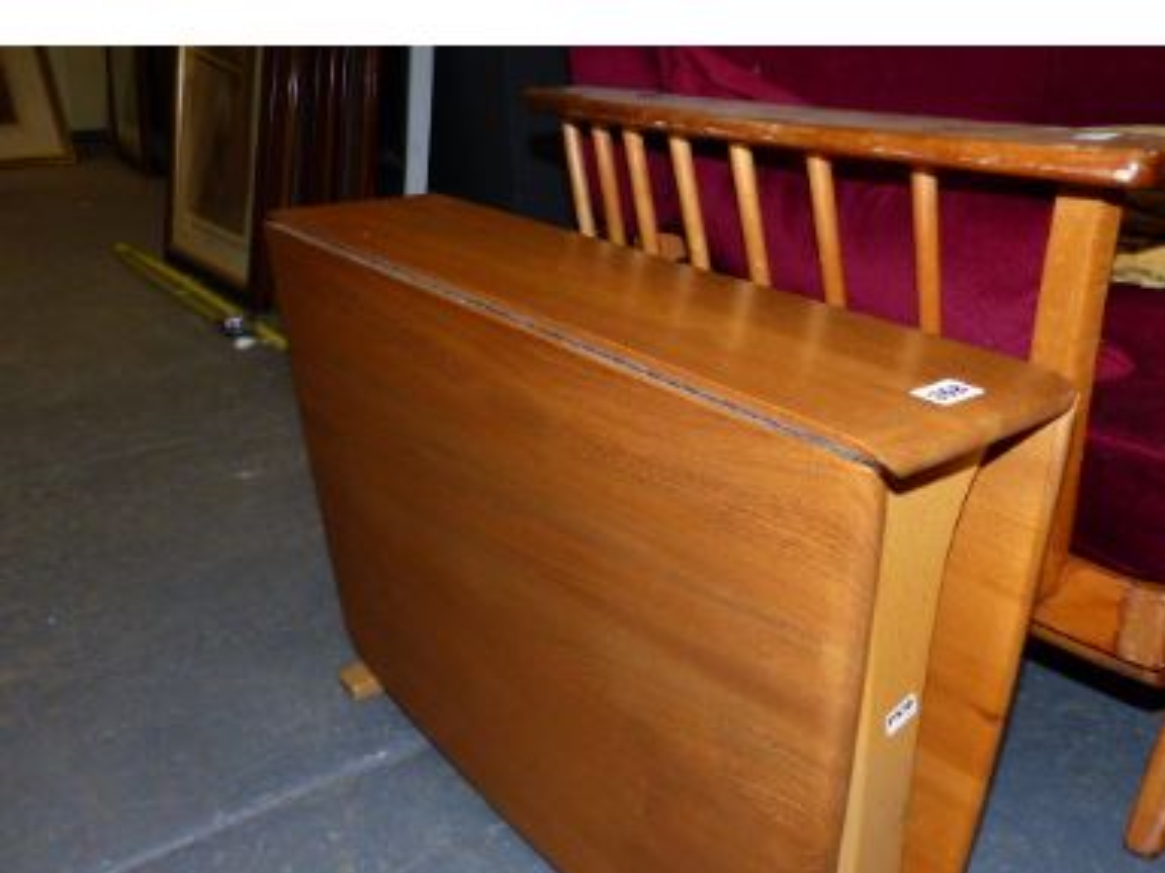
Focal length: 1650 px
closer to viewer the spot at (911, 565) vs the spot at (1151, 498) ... spot at (911, 565)
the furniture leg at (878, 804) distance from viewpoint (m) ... 1.48
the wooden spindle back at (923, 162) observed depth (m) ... 1.38
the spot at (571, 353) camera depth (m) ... 1.40
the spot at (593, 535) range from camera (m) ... 1.46
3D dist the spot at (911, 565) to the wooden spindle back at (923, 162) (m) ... 0.34
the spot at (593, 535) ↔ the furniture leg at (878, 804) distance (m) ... 0.35
